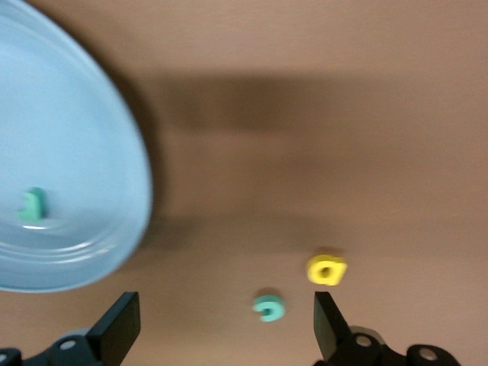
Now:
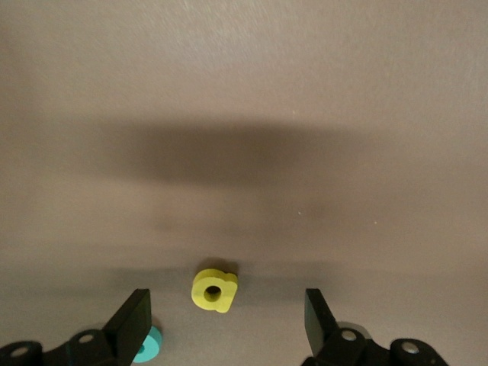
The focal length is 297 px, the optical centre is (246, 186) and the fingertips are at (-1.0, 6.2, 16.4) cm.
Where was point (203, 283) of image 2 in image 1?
[318, 265]
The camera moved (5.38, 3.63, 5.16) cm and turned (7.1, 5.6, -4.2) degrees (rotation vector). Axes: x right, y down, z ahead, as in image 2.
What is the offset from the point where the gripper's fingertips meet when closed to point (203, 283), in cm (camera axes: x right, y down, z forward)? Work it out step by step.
Match in image 1: (318, 265)
Lens distortion: small
With the camera's turn undone = (318, 265) rotated by (-7.1, -5.6, 4.2) degrees = (283, 308)
Shift in x = 283 - 203 = 80 px
Pixels from centre = 283 - 246 = 37 px
Depth = (focal length · move right - pixels from centre · move ahead) / shift = (297 · 5.38 - 37 · 5.16) / 80 = (1597.86 - 190.92) / 80 = 1406.94 / 80 = 17.6 cm
Right of the camera = (x - centre x) · depth / focal length = (203 - 246) · 17.6 / 297 = -2.5 cm
Down from the camera = (y - centre y) · depth / focal length = (283 - 186) · 17.6 / 297 = 5.7 cm
Offset = (right, down, depth) - fingertips = (-2.5, 5.7, 17.6) - (-1.0, 6.2, 16.4) = (-1.5, -0.5, 1.2) cm
Between the fingers? maybe
